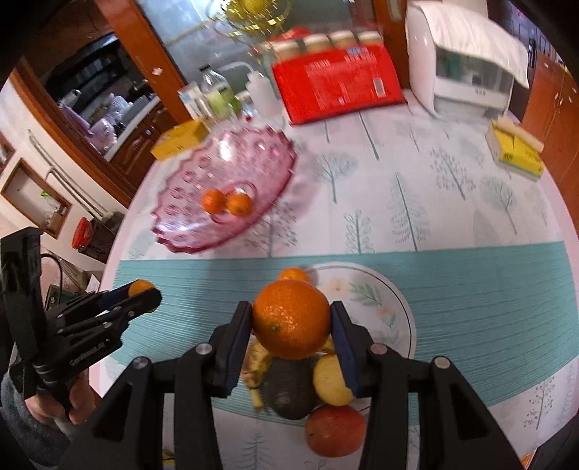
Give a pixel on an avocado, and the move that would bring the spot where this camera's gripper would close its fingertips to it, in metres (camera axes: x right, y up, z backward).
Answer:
(290, 390), offset (-0.001, -0.108, -0.064)

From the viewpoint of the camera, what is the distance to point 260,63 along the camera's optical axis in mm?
483

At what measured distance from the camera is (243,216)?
1.156ft

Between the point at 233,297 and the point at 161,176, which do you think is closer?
the point at 233,297

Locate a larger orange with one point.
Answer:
(291, 317)

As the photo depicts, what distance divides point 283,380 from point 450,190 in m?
0.369

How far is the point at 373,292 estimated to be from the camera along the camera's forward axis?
0.853ft

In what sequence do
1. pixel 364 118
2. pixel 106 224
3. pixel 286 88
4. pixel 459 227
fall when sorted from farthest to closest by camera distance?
pixel 106 224 → pixel 364 118 → pixel 286 88 → pixel 459 227

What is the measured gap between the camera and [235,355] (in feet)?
0.262

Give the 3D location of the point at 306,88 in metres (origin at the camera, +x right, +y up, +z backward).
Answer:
(0.033, 0.336, -0.374)

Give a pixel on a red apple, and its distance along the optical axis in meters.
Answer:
(334,429), 0.156 meters

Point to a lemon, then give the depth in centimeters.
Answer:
(331, 381), 17.4 centimeters

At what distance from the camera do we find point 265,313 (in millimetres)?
107

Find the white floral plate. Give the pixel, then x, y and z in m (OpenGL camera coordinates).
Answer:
(380, 299), at (0.112, -0.063, -0.254)

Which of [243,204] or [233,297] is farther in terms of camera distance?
[243,204]

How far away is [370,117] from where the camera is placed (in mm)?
413

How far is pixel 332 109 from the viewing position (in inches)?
15.96

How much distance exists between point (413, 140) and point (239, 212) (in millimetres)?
363

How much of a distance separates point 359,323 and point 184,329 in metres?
0.261

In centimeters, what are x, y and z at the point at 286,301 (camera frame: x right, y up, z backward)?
(-0.2, -2.6, -10.7)

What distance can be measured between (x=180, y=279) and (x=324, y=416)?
30.8 centimetres

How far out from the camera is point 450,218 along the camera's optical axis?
0.269m
